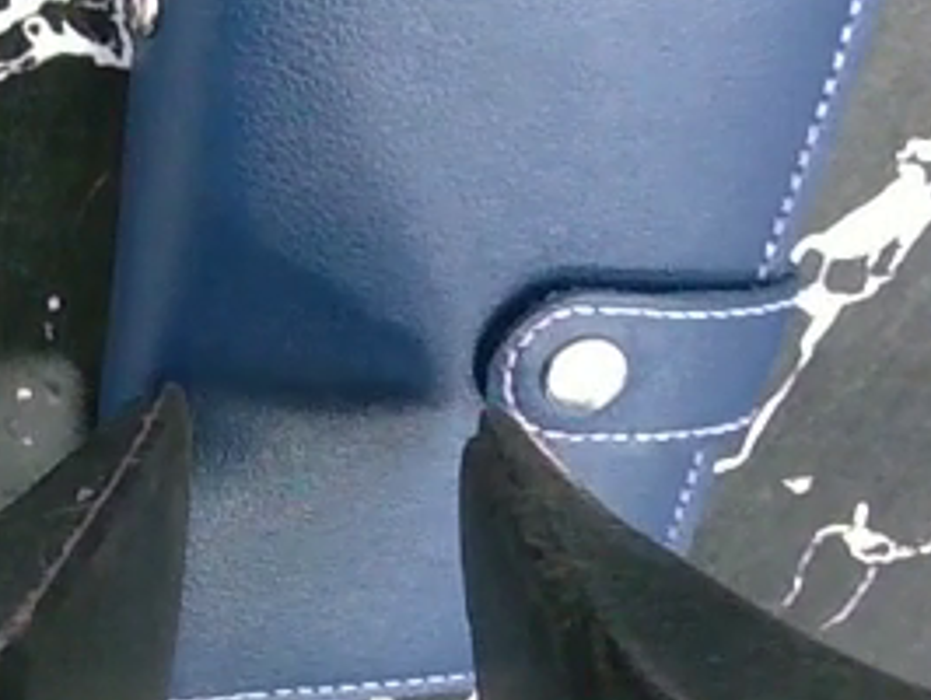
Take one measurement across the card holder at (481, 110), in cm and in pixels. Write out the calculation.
True size ≈ 7.7 cm
Edge pixels: (117, 257), (790, 317)
Size in the image = √((790 - 117)² + (317 - 257)²) = 676 px
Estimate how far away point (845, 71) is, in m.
0.147
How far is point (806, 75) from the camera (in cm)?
14.6
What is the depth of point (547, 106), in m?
0.138
